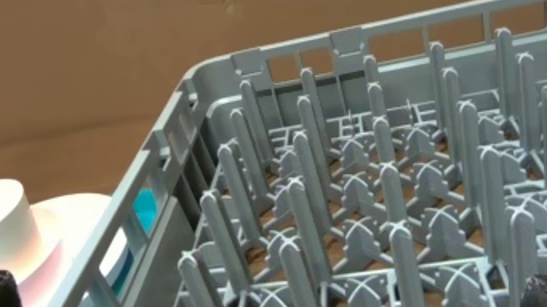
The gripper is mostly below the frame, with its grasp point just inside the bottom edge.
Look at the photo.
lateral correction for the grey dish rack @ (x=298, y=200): Right
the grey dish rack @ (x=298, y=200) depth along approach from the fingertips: 180 mm
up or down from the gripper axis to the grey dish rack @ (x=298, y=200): Down
